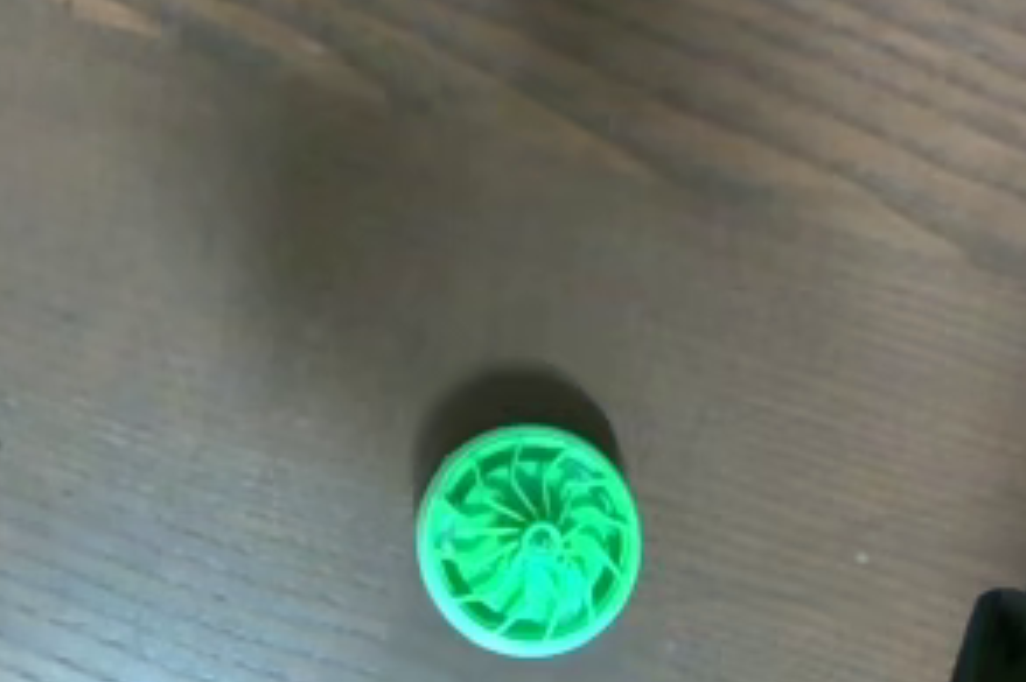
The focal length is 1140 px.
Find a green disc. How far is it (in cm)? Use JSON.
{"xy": [530, 526], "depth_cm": 25.7}
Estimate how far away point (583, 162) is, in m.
0.304
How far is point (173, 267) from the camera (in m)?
0.291
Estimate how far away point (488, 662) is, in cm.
27.9
